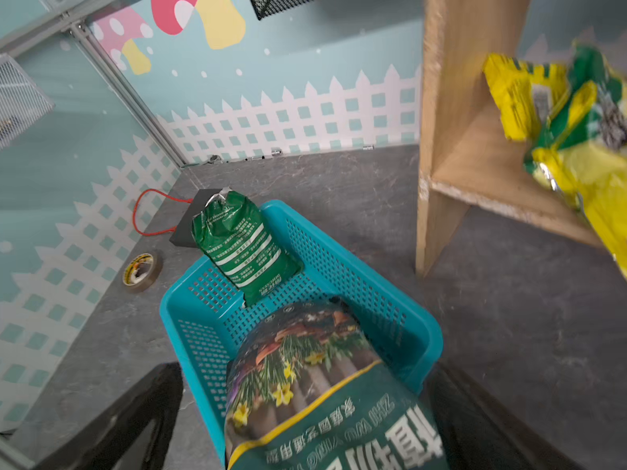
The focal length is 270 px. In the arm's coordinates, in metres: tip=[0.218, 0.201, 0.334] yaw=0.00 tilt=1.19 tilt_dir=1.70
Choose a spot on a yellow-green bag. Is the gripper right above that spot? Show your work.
Yellow-green bag: at (608, 166)
Where the gripper would land: (369, 436)
Gap right in the image: about 0.186 m
Gap up in the image: about 0.121 m
Image right, in the arm's axes = (cos(yaw), sin(yaw)) = (cos(0.00), sin(0.00)) = (1.000, 0.000)
Image up, in the arm's axes = (-sin(yaw), cos(yaw)) = (0.000, 1.000)
Move = gap right * image right + gap up * image up = 0.186 * (1.000, 0.000) + 0.121 * (0.000, 1.000) = (0.186, 0.121) m
New position = tip + move = (0.218, 0.201) + (0.186, 0.121) = (0.404, 0.322) m
Distance to move = sqrt(0.186^2 + 0.121^2) = 0.222 m
Lined up (within 0.02 m)? 0.222 >= 0.02, so no
